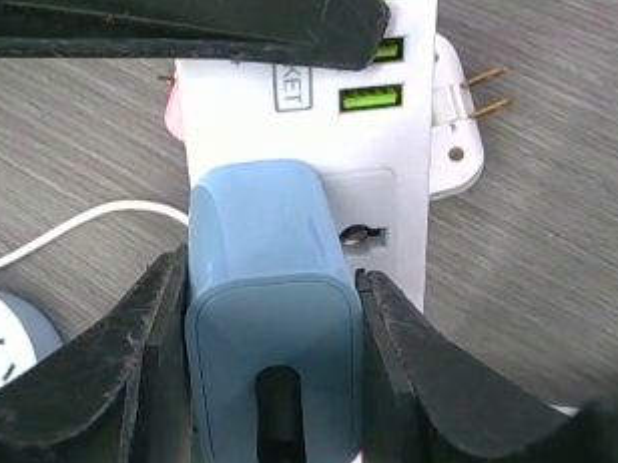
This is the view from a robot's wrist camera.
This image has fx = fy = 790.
The estimated depth of point x=81, y=103 from the camera is 352 mm.
Relative to the camera, point x=21, y=385 sits at a depth of 79 mm.
A string stretched from point x=21, y=385 to point x=466, y=75 would measure 264 mm.
The camera is separated from point x=396, y=93 by 149 mm.
The depth of point x=153, y=111 exceeds that of point x=396, y=97 by 194 mm.
Point x=476, y=133 appears at a camera distance of 297 mm.
